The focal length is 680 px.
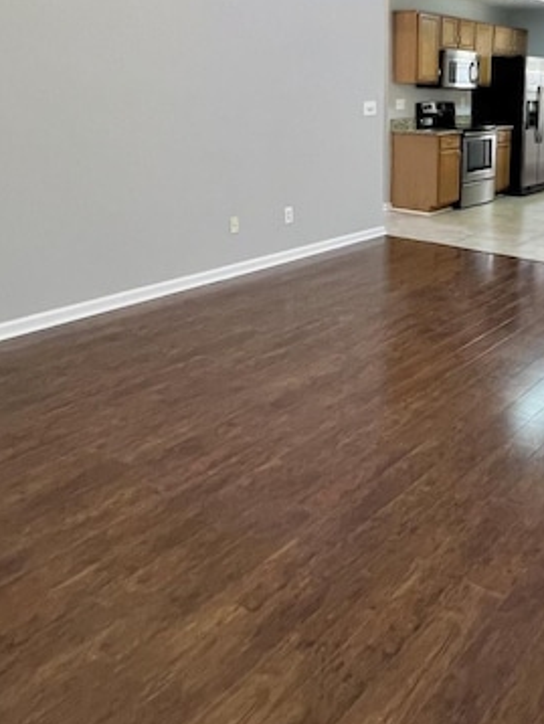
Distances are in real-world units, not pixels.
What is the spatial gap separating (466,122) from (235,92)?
414 centimetres

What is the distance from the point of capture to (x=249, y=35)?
180 inches

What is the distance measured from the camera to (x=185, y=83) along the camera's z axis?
172 inches

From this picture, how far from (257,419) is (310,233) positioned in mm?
2828

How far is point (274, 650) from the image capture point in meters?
1.96

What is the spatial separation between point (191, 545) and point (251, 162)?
323 cm

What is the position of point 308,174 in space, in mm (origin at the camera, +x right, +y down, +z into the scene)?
(285, -1532, 5368)

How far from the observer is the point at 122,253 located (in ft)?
14.7

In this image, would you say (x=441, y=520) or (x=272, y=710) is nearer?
(x=272, y=710)

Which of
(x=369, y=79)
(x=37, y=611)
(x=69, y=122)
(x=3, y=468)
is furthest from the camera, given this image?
(x=369, y=79)

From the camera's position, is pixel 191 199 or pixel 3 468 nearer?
pixel 3 468

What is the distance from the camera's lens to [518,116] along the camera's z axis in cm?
740

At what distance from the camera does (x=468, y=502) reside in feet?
7.90

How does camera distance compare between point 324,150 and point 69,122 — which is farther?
point 324,150

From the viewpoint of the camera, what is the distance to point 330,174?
555 centimetres

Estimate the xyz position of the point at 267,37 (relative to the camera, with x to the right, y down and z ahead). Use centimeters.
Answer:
(-6, -239, 468)

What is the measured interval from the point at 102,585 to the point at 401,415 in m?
1.29

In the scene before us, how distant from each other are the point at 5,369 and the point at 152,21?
2.16 meters

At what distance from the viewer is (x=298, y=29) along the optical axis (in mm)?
4847

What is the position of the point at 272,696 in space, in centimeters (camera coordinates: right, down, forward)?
(3, 71, 184)

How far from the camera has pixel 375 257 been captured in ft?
17.9

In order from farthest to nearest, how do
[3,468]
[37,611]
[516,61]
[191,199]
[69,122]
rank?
[516,61]
[191,199]
[69,122]
[3,468]
[37,611]

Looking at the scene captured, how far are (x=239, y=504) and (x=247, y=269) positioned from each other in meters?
2.88
